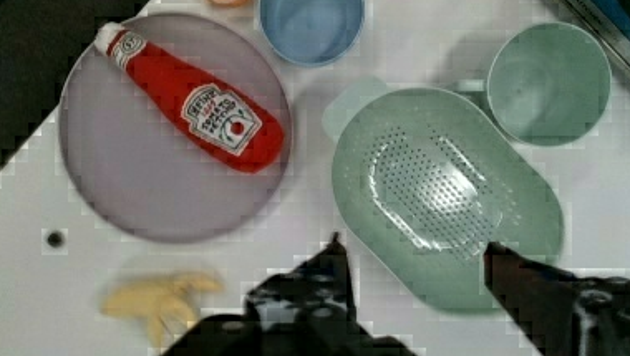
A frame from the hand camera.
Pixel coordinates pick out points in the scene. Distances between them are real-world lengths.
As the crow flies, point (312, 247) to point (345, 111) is 15.7 centimeters.
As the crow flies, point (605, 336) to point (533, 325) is 3.9 centimeters.
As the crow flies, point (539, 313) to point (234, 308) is 47.5 centimeters.
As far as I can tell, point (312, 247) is 57.9 centimeters from the camera.
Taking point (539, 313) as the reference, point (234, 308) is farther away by 43.6 centimeters.
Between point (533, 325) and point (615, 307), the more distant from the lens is point (533, 325).
